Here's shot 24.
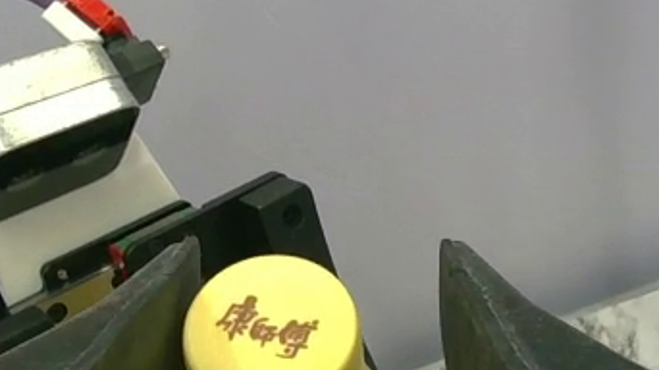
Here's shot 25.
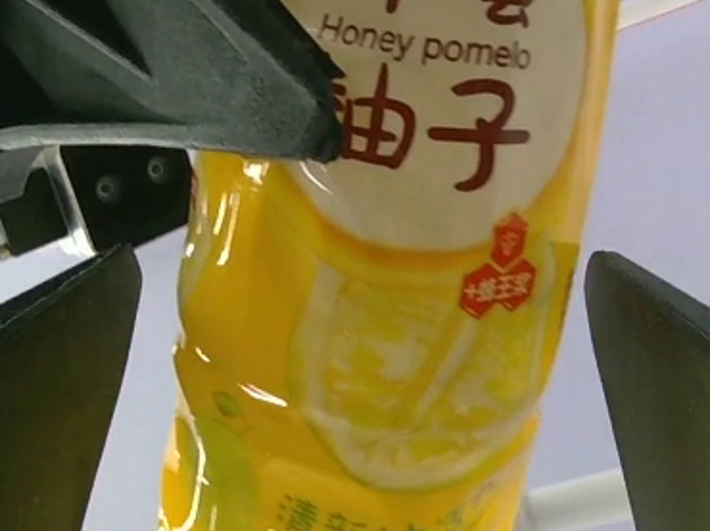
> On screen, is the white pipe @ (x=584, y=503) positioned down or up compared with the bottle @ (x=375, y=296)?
down
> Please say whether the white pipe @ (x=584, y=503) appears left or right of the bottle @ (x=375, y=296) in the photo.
right
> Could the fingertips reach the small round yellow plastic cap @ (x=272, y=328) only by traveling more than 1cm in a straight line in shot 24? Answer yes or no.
yes
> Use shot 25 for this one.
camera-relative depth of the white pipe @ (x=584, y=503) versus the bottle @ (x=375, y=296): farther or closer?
farther
